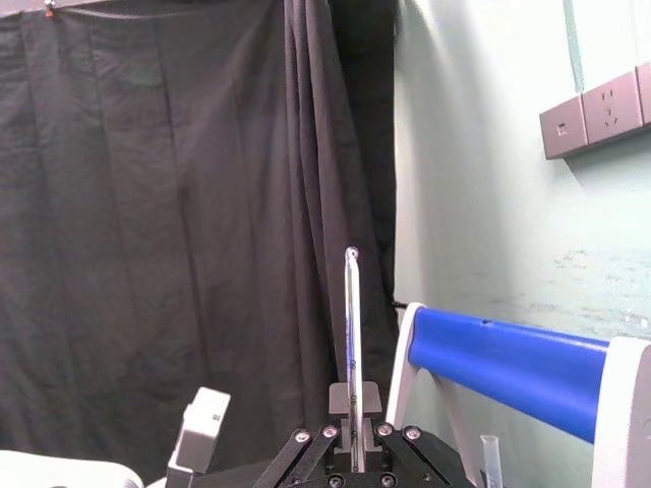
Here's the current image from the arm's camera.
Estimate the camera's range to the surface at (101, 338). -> approximately 1135 mm
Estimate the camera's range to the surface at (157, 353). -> approximately 1145 mm
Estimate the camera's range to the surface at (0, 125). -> approximately 1135 mm
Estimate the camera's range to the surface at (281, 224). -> approximately 1145 mm
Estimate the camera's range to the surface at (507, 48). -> approximately 835 mm
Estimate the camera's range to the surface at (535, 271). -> approximately 822 mm
